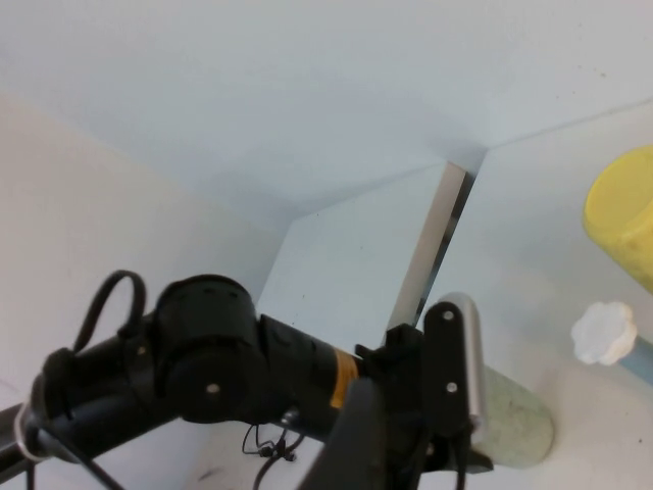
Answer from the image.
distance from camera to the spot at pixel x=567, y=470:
45 centimetres.
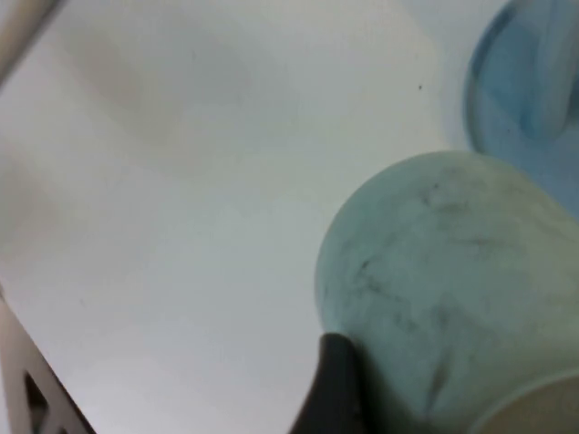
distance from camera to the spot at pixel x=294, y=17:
43 centimetres.
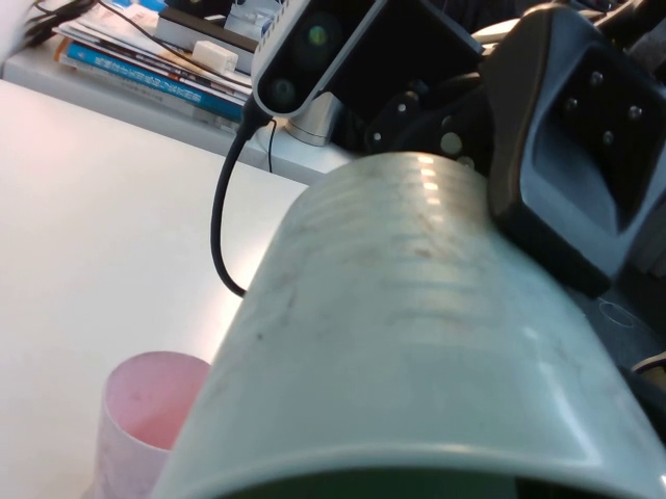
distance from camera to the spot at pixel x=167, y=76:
89 centimetres.
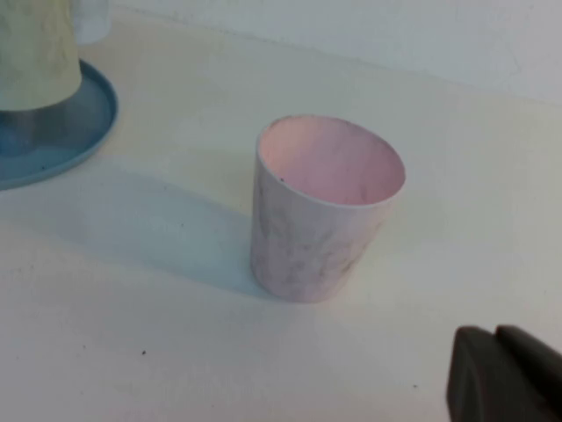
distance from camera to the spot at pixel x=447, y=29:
56 centimetres.
